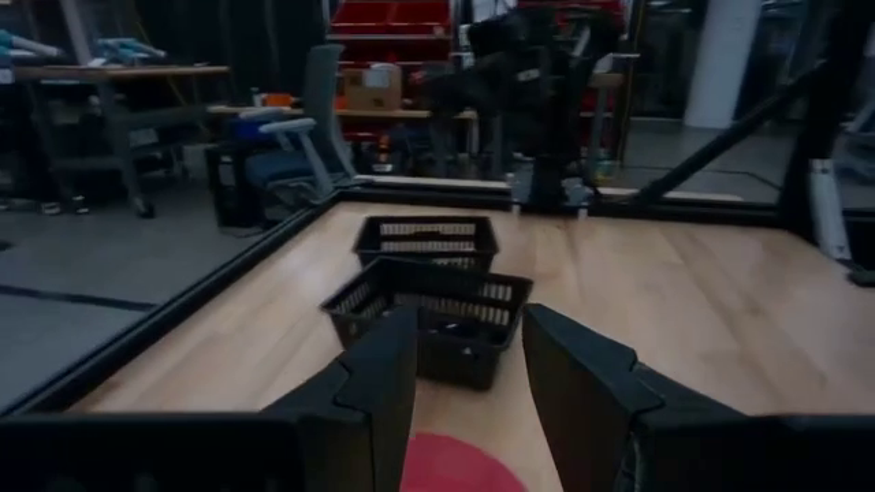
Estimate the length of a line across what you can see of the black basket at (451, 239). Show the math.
True size ~ 16.1 cm
Edge pixels: (359, 238), (497, 245)
Size in the image = sqrt((497 - 359)**2 + (245 - 238)**2) = 138 px
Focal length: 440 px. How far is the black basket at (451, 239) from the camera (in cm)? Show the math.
Distance from the camera = focal length * true size / size in the image = 440 * 16.1 / 138 = 51.3 cm
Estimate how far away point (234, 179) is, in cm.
278.9
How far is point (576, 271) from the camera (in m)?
0.547
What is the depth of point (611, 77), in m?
2.653
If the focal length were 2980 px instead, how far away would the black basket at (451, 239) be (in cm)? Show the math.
Distance from the camera = focal length * true size / size in the image = 2980 * 16.1 / 138 = 347.7 cm
